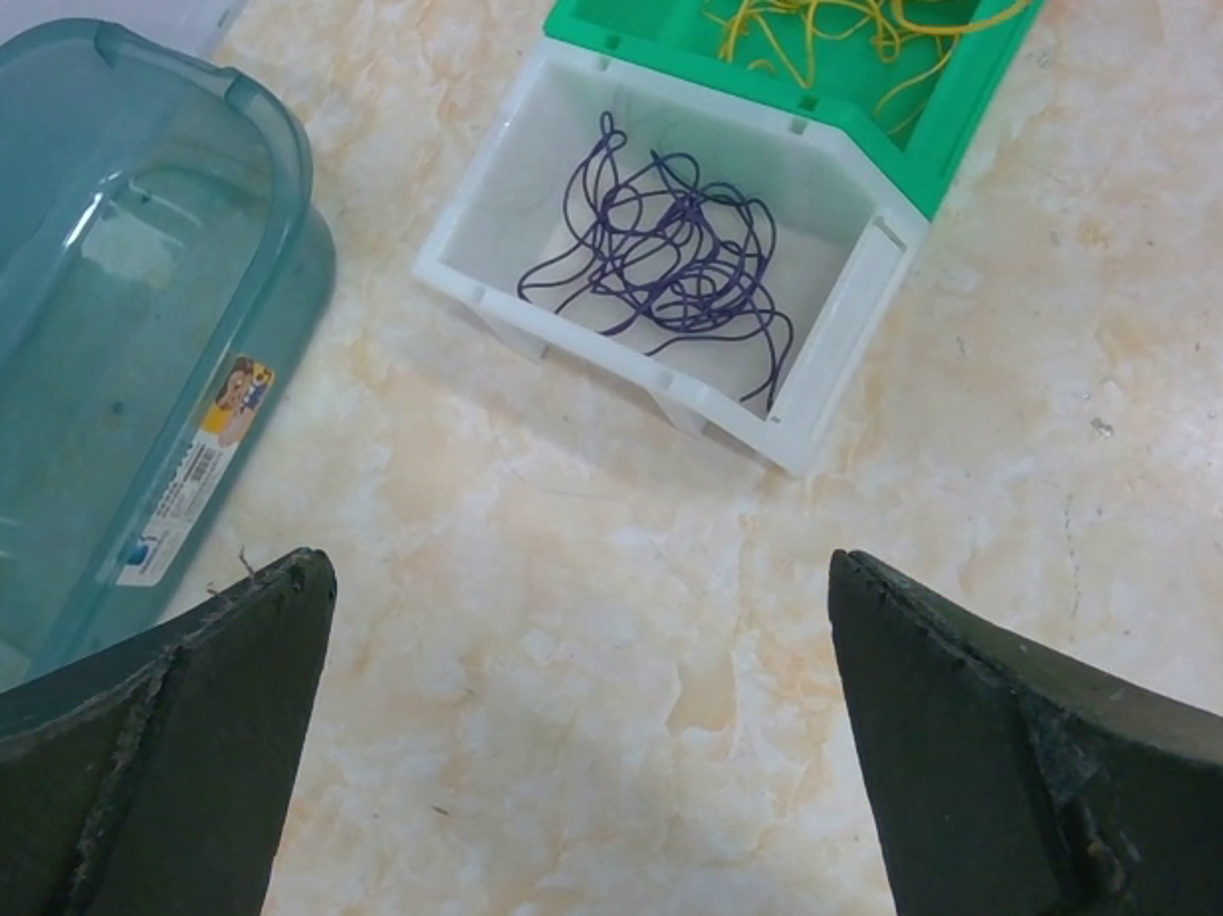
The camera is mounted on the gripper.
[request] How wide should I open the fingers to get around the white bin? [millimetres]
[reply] 120 millimeters.
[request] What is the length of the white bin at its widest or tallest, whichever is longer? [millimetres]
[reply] 182 millimeters.
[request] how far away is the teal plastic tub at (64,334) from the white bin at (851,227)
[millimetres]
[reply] 458 millimeters.
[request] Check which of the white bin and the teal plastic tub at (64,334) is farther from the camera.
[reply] The teal plastic tub.
